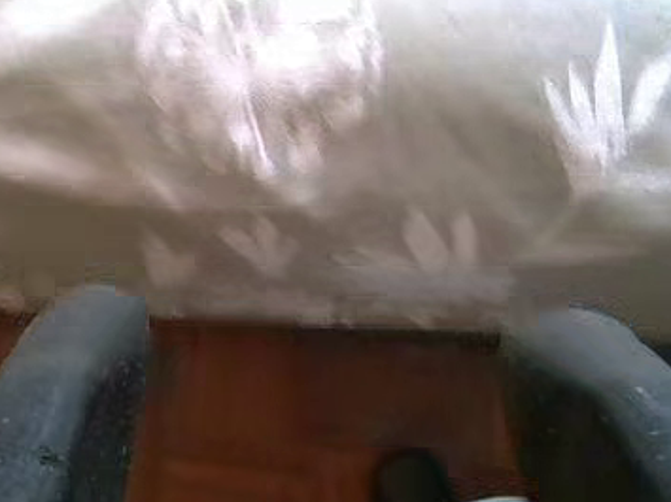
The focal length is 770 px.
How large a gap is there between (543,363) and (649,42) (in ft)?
0.700

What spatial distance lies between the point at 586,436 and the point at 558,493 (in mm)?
10

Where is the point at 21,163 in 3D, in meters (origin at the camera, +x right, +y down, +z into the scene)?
(-0.120, -0.034, 0.284)

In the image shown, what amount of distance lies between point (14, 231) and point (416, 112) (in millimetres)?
166

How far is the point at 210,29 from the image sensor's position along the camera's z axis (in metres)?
0.275

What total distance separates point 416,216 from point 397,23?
69 mm

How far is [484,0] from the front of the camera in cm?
27.2

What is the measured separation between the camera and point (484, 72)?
272 mm

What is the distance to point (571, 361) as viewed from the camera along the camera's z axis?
0.279 feet

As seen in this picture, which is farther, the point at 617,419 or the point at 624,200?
the point at 624,200

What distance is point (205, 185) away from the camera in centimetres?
28.5

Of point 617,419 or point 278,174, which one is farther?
point 278,174

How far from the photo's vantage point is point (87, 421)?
0.219 ft

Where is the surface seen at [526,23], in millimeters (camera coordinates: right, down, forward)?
(64, -77, 271)

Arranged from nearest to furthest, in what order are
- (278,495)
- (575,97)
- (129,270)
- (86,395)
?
(86,395) → (575,97) → (129,270) → (278,495)

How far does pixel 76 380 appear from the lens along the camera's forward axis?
0.232 feet

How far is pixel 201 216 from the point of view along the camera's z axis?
0.956ft

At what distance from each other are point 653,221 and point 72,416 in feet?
0.833

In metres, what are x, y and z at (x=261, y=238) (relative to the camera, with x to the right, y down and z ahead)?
(-0.030, -0.004, 0.298)

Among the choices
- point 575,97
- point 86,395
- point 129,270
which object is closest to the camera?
point 86,395

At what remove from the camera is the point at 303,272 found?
31.2 centimetres

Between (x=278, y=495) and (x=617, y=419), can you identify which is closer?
(x=617, y=419)
